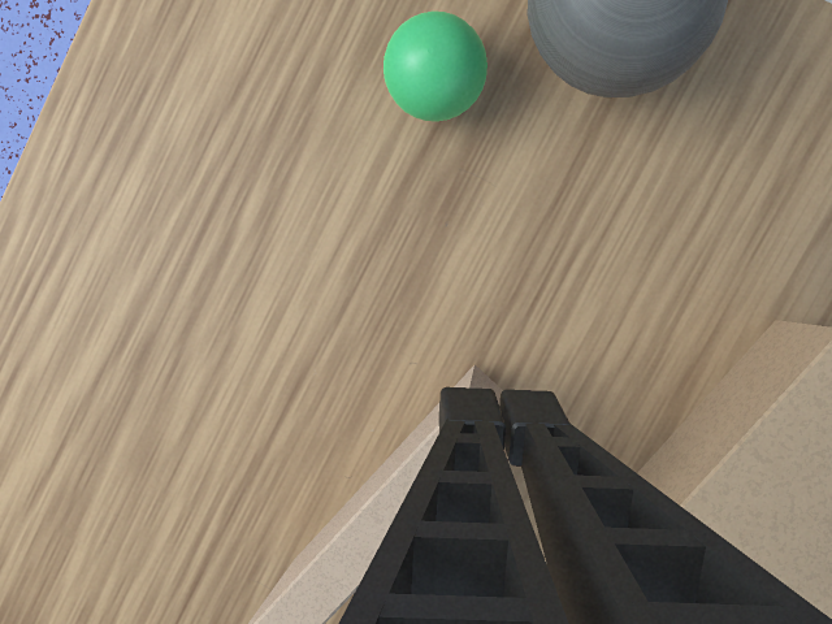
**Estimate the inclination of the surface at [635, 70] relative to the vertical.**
approx. 26 deg

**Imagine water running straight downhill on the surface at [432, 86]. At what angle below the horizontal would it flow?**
approx. 36 deg

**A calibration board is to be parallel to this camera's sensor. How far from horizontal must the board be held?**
approx. 7 deg

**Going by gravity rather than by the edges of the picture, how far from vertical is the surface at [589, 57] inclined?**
approx. 28 deg

